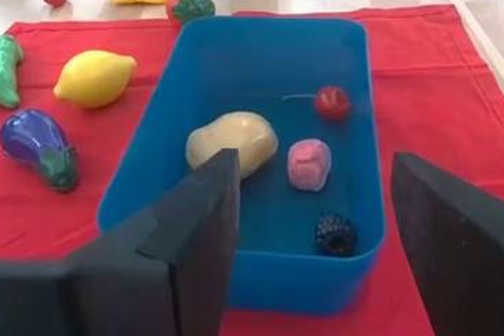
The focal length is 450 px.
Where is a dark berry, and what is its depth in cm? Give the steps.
Pixel: (333, 232)
Edges: (315, 234), (354, 234)
Span in pixels = 354 - 315 = 39 px
Actual span: about 2.1 cm
Distance from the camera = focal length * actual span / span in pixels = 450 * 2.1 / 39 = 24.2 cm
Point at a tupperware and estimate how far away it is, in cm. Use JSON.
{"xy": [246, 68], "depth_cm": 34.2}
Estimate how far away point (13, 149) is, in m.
0.298
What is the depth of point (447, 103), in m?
0.339
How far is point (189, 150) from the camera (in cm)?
28.0
